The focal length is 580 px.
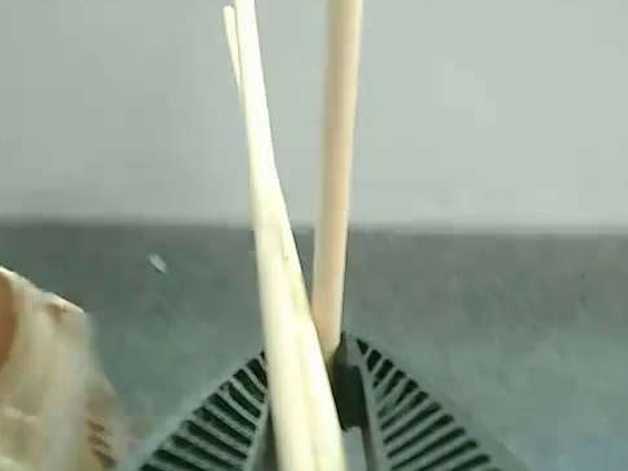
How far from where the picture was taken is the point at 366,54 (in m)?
0.417

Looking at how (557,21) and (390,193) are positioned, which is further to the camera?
(390,193)

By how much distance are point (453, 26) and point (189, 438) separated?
0.374 meters

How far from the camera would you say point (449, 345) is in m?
0.405

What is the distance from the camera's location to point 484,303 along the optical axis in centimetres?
43.4

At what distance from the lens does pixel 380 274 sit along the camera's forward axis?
0.458 metres

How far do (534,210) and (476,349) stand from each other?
165 millimetres

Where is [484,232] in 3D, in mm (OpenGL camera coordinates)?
(149, 3, -497)

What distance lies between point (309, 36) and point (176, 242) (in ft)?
0.647

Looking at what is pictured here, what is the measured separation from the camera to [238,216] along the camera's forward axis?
513mm

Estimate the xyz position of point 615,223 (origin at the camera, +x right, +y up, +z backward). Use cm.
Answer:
(27.1, 1.1, -50.1)

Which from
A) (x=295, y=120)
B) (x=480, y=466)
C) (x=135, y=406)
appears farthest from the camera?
(x=295, y=120)

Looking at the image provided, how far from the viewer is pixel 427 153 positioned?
0.468m

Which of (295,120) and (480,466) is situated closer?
(480,466)

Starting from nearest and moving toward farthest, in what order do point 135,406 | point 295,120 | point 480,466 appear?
point 480,466, point 135,406, point 295,120

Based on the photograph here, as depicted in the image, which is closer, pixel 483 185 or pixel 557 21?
pixel 557 21

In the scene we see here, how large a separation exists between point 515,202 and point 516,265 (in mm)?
63

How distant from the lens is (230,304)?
436 millimetres

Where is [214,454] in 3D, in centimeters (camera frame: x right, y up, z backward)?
(-1.5, -3.4, -9.1)

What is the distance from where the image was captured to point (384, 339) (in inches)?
16.16

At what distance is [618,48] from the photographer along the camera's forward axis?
0.405 metres

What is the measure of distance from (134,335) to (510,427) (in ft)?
0.849
